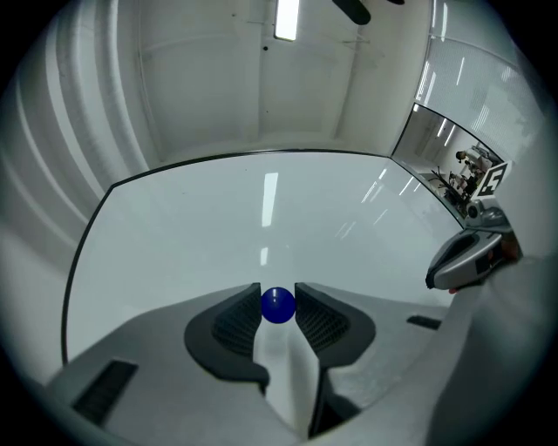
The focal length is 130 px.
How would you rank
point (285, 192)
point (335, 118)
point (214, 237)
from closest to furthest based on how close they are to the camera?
point (214, 237), point (285, 192), point (335, 118)

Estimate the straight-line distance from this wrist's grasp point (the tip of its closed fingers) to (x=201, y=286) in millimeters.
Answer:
96

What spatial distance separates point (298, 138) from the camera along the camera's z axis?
1913mm

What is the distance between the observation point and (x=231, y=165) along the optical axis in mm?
292

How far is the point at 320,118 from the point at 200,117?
1.993m

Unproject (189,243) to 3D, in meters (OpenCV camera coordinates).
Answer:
(-0.118, 0.031, 0.157)

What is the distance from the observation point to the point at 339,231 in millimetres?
196

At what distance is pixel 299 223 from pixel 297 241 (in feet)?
0.108

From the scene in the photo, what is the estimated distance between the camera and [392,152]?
5.109 feet

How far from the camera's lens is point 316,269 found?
0.154m

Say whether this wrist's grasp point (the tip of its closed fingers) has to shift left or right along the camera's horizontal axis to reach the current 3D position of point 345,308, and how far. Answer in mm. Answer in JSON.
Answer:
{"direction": "right", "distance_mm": 28}

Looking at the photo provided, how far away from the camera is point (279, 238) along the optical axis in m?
0.178

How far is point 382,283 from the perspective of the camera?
0.473ft

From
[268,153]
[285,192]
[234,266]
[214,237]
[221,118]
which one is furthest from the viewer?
[221,118]

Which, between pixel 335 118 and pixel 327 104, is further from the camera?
pixel 335 118

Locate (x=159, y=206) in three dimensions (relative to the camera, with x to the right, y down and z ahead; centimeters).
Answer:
(-21.5, -2.5, 19.2)

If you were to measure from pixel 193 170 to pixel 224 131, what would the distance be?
5.871 feet

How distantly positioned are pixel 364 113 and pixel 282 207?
2889mm

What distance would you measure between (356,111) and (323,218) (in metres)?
2.972

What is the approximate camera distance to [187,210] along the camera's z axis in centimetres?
19.3

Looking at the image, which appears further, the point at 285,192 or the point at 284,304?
the point at 285,192

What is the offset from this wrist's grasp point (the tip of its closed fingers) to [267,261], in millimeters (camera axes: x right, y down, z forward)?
(-20, -3, 45)

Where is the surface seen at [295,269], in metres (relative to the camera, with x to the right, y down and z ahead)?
(0.021, 0.059, 0.152)

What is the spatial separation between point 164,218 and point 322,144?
2.320 m

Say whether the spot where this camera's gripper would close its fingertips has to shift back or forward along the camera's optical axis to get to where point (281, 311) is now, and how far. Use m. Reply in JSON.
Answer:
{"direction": "back", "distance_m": 0.020}

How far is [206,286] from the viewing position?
0.418 ft

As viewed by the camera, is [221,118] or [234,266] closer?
[234,266]
